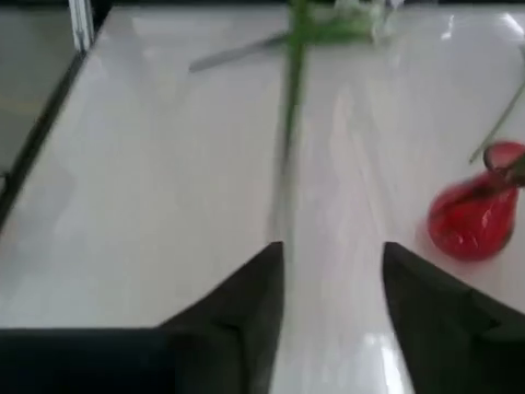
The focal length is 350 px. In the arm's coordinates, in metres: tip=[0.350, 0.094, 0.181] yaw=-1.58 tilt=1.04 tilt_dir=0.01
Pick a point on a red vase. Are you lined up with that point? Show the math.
Red vase: at (474, 207)
Going straight down, the gripper lands at: (322, 386)
Offset right in the picture ≈ 0.120 m
Offset up in the picture ≈ 0.115 m
Picture right, in the arm's axes = (cos(yaw), sin(yaw)) = (cos(-1.58), sin(-1.58)) = (-0.009, -1.000)
Picture up, in the arm's axes = (-sin(yaw), cos(yaw)) = (1.000, -0.009)
Move = offset right · picture right + offset up · picture up = 0.120 · (-0.009, -1.000) + 0.115 · (1.000, -0.009) = (0.114, -0.121) m
New position = tip + move = (0.350, 0.094) + (0.114, -0.121) = (0.464, -0.027) m
Length of the move = √(0.114² + (-0.121)²) = 0.166 m
Lined up (within 0.02 m)? 0.166 ≥ 0.02, so no
